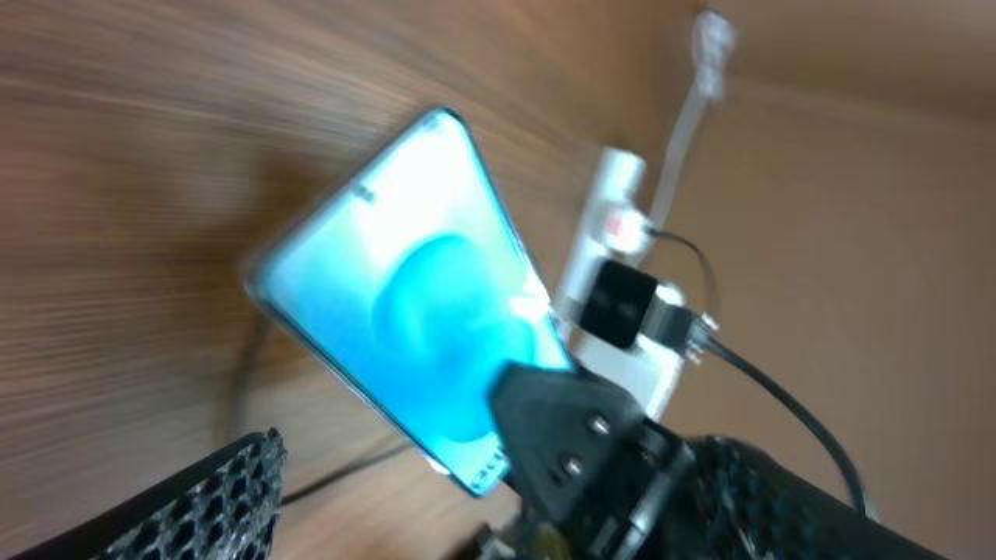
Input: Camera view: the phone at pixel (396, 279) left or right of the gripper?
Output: I'm going with left.
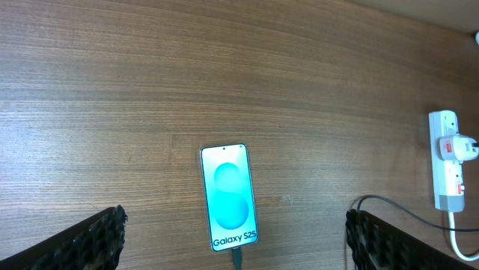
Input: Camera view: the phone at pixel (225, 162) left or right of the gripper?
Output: I'm going with left.
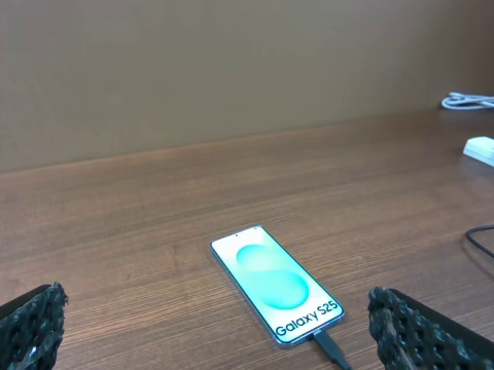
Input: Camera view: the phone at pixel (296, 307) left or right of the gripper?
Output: I'm going with right.
